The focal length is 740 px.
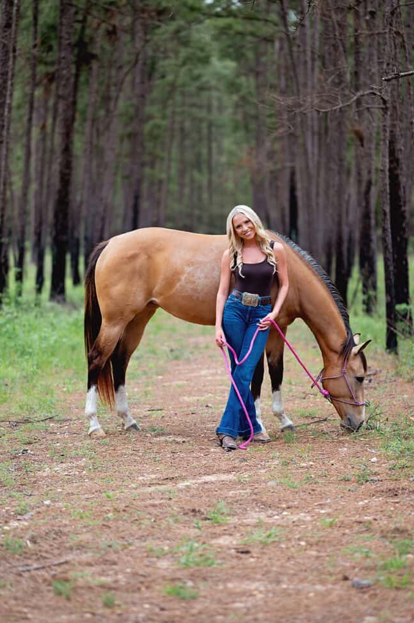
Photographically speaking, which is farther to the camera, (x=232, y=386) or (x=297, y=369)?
(x=297, y=369)

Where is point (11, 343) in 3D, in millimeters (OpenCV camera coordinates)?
(-3090, 498, 11668)

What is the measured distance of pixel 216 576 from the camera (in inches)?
151

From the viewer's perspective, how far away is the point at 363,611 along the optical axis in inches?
135

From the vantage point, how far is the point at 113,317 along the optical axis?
25.0ft

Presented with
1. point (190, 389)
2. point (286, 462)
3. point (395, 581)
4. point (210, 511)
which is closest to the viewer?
point (395, 581)

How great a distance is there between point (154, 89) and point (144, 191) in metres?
17.6

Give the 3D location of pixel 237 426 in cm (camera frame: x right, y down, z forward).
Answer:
(29, 108, 692)

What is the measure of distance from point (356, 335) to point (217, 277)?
1538 mm

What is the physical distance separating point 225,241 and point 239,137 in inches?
1481

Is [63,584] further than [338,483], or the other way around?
[338,483]

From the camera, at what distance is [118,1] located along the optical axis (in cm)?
2058

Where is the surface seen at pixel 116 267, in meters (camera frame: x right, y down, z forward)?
(-0.93, -0.46, 7.59)

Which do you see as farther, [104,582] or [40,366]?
[40,366]

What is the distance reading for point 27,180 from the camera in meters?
20.2

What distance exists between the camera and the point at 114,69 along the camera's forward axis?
101ft

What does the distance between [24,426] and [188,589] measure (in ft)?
14.7

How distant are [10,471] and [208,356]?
6739 mm

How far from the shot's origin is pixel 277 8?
23.6 m

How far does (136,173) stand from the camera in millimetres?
25653

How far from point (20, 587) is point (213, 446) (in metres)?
3.32

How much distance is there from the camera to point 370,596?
357cm

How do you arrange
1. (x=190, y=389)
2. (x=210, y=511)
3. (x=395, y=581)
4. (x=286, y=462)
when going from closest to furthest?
1. (x=395, y=581)
2. (x=210, y=511)
3. (x=286, y=462)
4. (x=190, y=389)
